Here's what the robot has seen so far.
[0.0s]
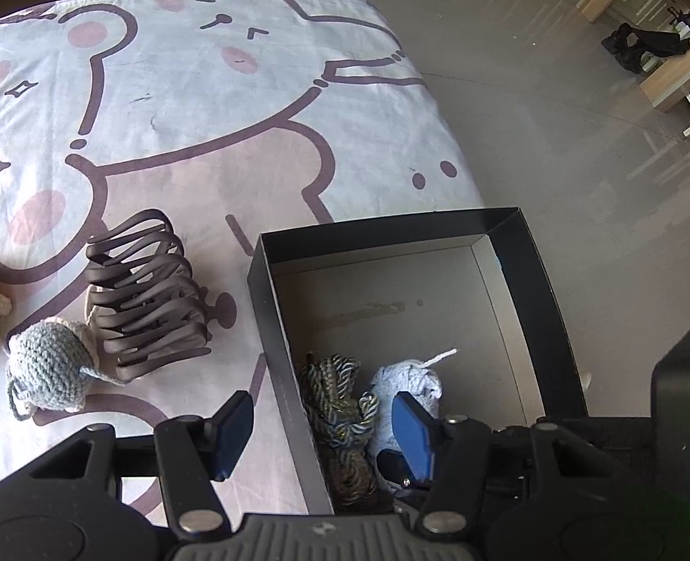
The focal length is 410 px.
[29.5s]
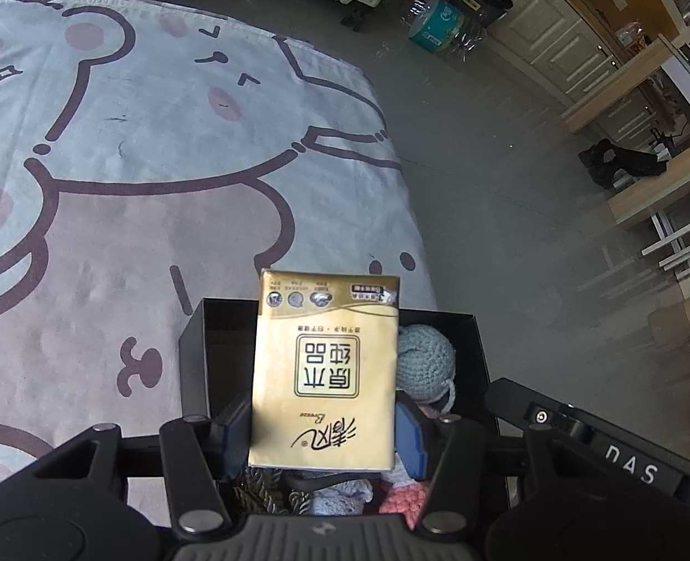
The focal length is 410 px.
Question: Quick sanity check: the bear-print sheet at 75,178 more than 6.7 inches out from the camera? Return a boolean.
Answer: true

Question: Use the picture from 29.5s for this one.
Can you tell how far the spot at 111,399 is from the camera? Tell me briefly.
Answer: About 8.1 inches from the camera.

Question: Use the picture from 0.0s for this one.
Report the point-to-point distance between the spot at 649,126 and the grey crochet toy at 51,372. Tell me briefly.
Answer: Approximately 67.7 inches.

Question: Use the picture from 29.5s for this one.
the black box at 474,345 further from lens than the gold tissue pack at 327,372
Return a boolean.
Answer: true

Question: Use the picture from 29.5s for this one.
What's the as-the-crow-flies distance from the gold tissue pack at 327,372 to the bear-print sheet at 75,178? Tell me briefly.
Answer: roughly 9.5 inches

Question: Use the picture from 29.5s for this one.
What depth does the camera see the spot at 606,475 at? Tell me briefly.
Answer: Depth: 2.6 inches.

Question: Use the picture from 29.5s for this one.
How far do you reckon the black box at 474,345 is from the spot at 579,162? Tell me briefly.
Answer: 66.3 inches or so.

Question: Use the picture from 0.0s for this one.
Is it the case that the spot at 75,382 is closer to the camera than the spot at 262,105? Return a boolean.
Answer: true

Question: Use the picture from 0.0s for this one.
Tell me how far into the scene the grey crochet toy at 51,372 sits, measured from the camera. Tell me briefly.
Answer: About 6.8 inches from the camera.

